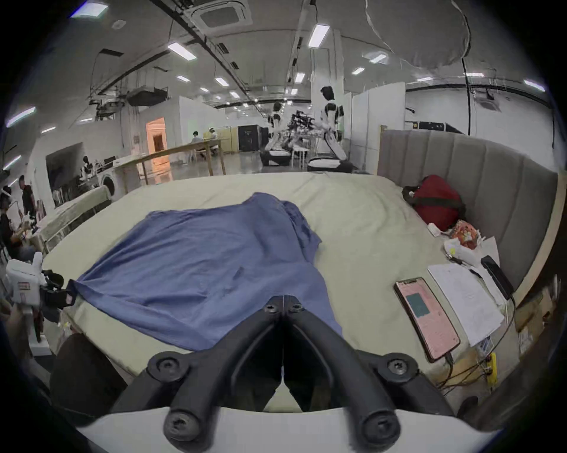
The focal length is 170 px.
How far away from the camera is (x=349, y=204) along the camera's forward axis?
583mm

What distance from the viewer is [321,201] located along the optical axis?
1.993ft

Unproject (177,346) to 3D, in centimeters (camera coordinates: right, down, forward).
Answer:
(-16.0, 18.0, 17.7)

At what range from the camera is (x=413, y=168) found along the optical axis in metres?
0.649

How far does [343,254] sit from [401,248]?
166mm

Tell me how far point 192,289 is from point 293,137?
5062 mm

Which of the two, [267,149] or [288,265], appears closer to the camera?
[288,265]

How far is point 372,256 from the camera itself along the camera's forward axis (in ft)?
1.105

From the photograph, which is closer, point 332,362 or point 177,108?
point 332,362

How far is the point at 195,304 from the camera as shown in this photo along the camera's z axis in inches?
9.39

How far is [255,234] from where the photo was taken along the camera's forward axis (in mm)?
402

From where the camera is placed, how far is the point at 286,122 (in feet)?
10.853

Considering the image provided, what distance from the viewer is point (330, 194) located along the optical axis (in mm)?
670

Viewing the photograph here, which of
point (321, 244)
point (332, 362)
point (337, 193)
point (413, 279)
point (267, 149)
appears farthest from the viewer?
point (267, 149)

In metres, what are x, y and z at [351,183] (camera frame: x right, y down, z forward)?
(0.363, -0.233, 0.831)

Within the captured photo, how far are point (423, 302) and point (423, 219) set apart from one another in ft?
1.293

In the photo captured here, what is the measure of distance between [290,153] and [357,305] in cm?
385.3

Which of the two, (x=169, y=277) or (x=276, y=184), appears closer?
(x=169, y=277)

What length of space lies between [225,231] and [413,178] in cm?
88.0

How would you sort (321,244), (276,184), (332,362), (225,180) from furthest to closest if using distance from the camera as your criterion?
(225,180) → (276,184) → (321,244) → (332,362)

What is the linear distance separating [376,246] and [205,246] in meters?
0.411

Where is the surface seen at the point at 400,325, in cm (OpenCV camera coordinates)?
(18.4, 15.6, 19.3)

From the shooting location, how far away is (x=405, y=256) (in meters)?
0.326
